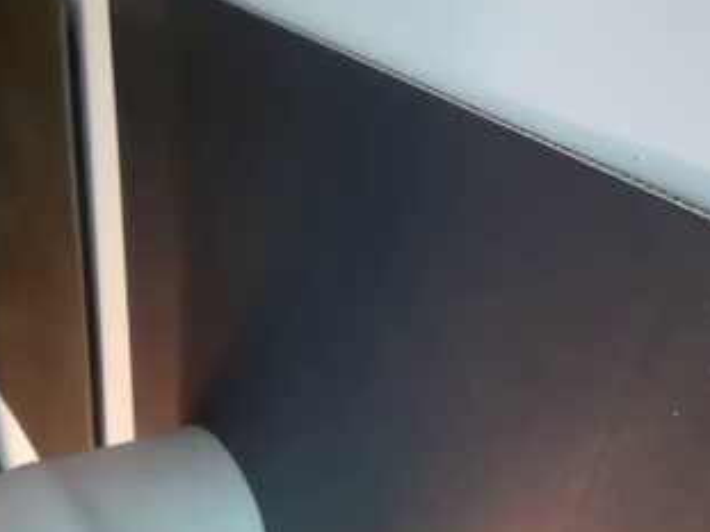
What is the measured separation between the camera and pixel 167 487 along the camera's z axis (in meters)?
0.20

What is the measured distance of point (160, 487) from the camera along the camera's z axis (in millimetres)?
195

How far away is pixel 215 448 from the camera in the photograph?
0.21 metres

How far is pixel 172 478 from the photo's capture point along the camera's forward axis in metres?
0.20

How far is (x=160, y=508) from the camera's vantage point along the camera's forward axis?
193mm
